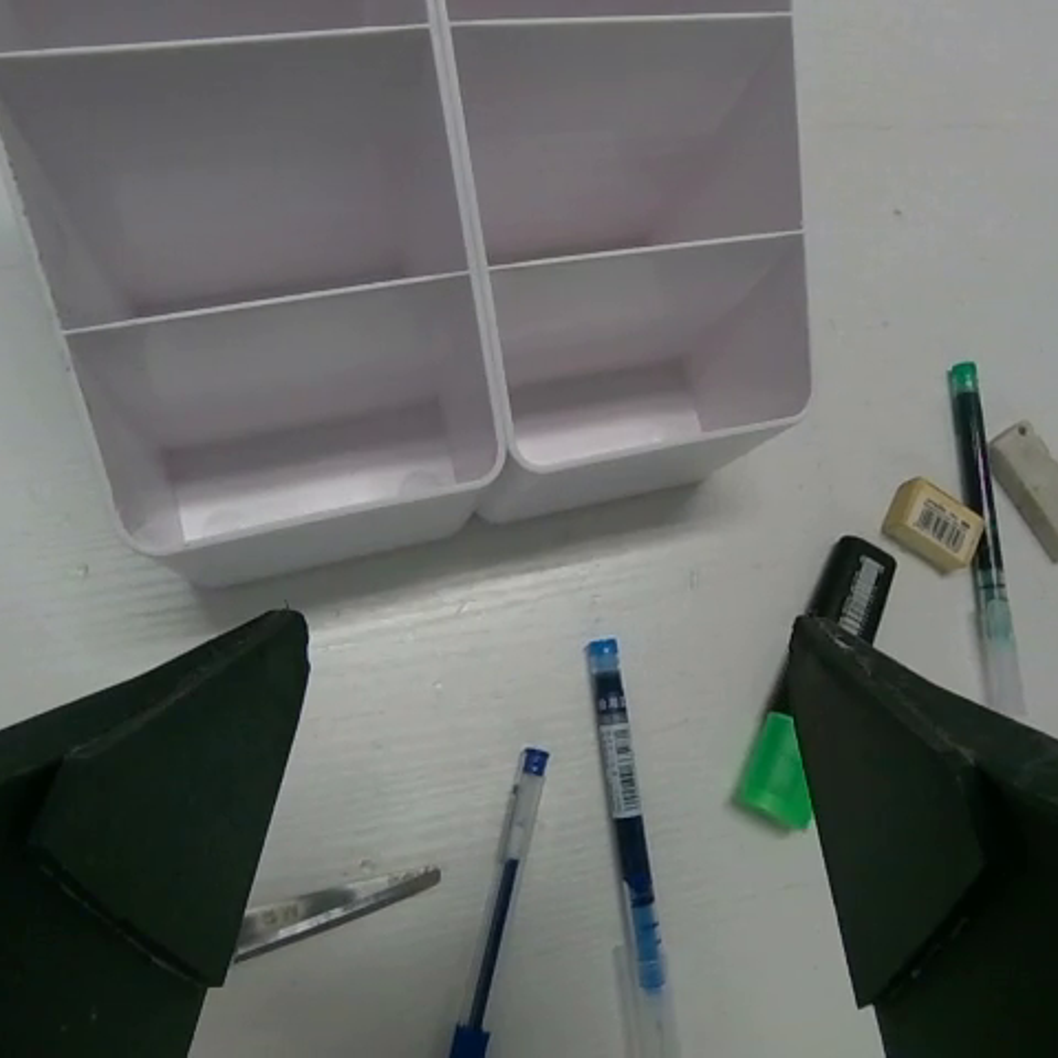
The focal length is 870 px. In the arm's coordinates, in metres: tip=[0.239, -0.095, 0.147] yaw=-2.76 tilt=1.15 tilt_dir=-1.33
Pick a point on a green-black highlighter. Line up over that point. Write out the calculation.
Green-black highlighter: at (779, 772)
Where the gripper would land: (442, 688)
Offset right in the picture ~ 0.110 m
Offset up in the picture ~ -0.027 m
Picture right, in the arm's axes = (cos(yaw), sin(yaw)) = (cos(-2.76), sin(-2.76)) = (-0.928, -0.372)
Picture up, in the arm's axes = (-sin(yaw), cos(yaw)) = (0.372, -0.928)
Move = offset right * picture right + offset up * picture up = 0.110 * (-0.928, -0.372) + (-0.027) * (0.372, -0.928) = (-0.112, -0.016) m
New position = tip + move = (0.239, -0.095) + (-0.112, -0.016) = (0.127, -0.111) m
Distance to move = sqrt((-0.112)**2 + (-0.016)**2) = 0.113 m
Lined up before moving (within 0.02 m)? 0.113 >= 0.02, so no
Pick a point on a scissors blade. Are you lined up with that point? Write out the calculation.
Scissors blade: at (338, 904)
Where the gripper would land: (442, 688)
Offset right in the picture ~ -0.028 m
Offset up in the picture ~ -0.065 m
Picture right, in the arm's axes = (cos(yaw), sin(yaw)) = (cos(-2.76), sin(-2.76)) = (-0.928, -0.372)
Picture up, in the arm's axes = (-sin(yaw), cos(yaw)) = (0.372, -0.928)
Move = offset right * picture right + offset up * picture up = -0.028 * (-0.928, -0.372) + (-0.065) * (0.372, -0.928) = (0.002, 0.071) m
New position = tip + move = (0.239, -0.095) + (0.002, 0.071) = (0.241, -0.024) m
Distance to move = sqrt(0.002**2 + 0.071**2) = 0.071 m
Lined up (within 0.02 m)? 0.071 >= 0.02, so no
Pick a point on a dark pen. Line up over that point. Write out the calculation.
Dark pen: at (990, 525)
Where the gripper would land: (442, 688)
Offset right in the picture ~ 0.210 m
Offset up in the picture ~ 0.065 m
Picture right, in the arm's axes = (cos(yaw), sin(yaw)) = (cos(-2.76), sin(-2.76)) = (-0.928, -0.372)
Picture up, in the arm's axes = (-sin(yaw), cos(yaw)) = (0.372, -0.928)
Move = offset right * picture right + offset up * picture up = 0.210 * (-0.928, -0.372) + 0.065 * (0.372, -0.928) = (-0.171, -0.138) m
New position = tip + move = (0.239, -0.095) + (-0.171, -0.138) = (0.068, -0.233) m
Distance to move = sqrt((-0.171)**2 + (-0.138)**2) = 0.220 m
Lined up before moving (within 0.02 m)? 0.220 >= 0.02, so no
